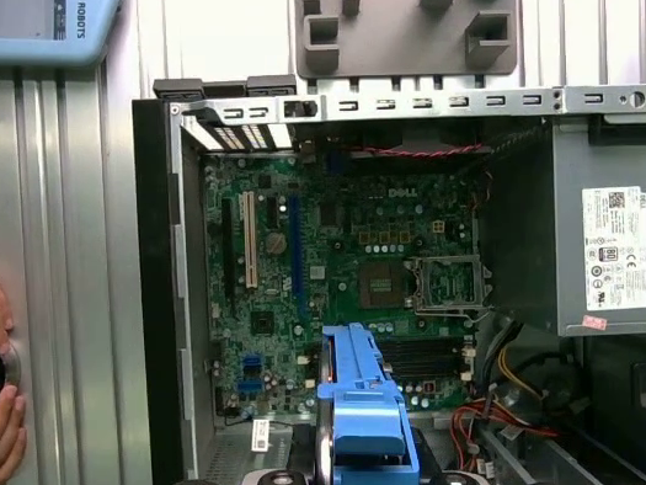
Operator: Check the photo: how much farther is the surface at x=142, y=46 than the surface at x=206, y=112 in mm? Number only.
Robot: 159
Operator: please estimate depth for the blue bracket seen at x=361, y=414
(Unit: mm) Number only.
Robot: 124
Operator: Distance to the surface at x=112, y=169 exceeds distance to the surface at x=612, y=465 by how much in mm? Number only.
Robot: 107
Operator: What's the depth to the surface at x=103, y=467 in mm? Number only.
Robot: 465
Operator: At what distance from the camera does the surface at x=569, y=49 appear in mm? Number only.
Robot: 468
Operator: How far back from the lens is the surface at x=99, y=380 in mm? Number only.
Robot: 464
